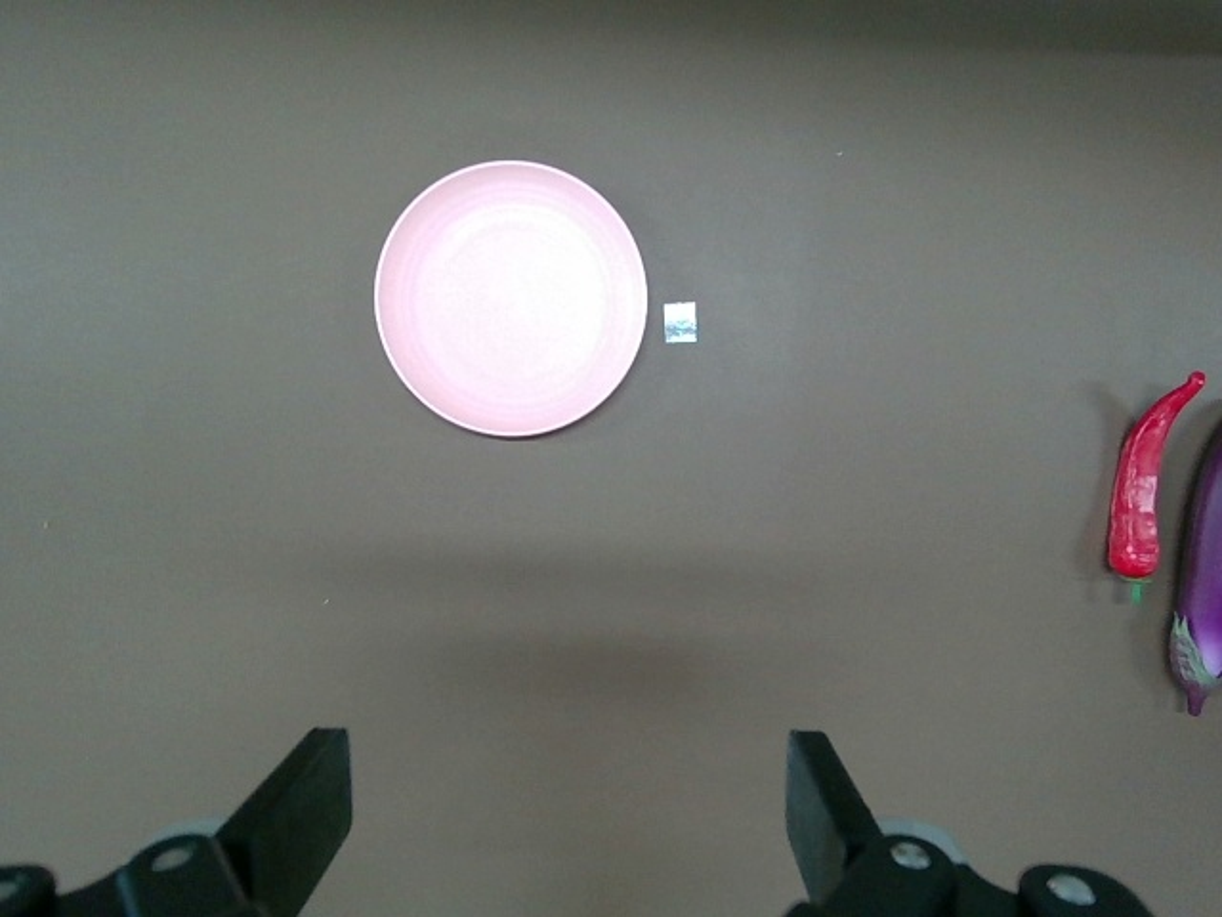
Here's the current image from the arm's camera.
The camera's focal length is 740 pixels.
how wide the pink plate @ column 510, row 295 is? Answer: 19.7 centimetres
camera to the pink plate @ column 510, row 295 distance pls Answer: 55.5 centimetres
Tell me the distance from the viewpoint to the small white tag @ column 682, row 325. Answer: 56.3 centimetres
